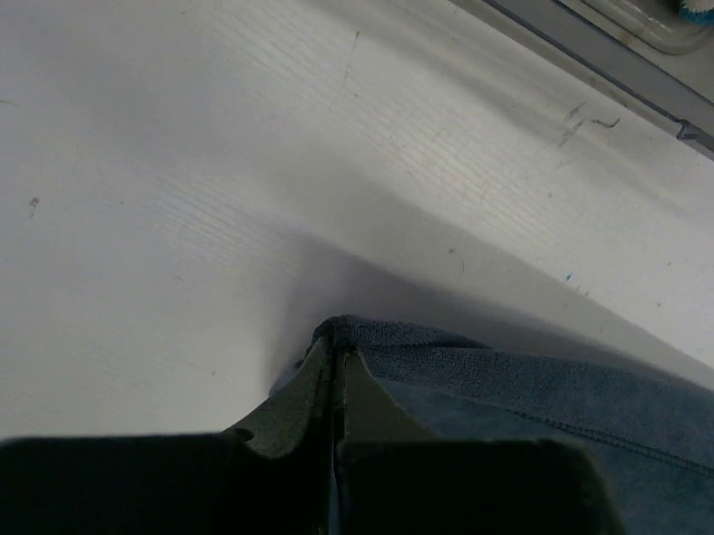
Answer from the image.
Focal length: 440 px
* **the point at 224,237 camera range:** 0.235 m
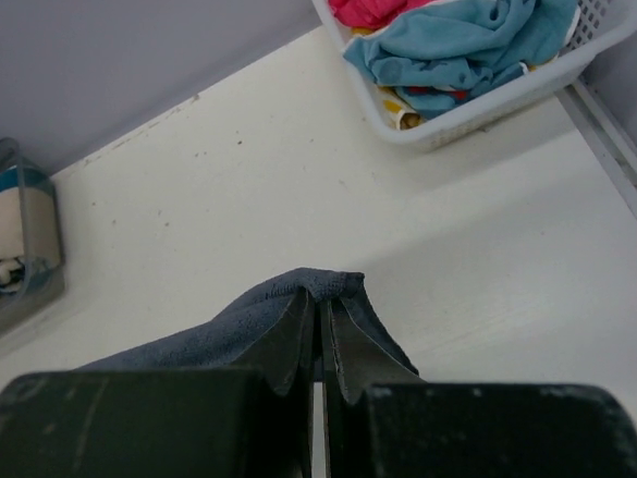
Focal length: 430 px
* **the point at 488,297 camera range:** 0.440 m
